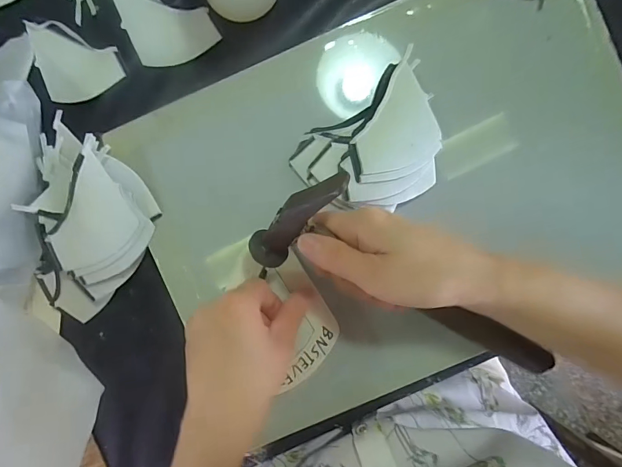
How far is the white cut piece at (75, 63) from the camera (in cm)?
32.3
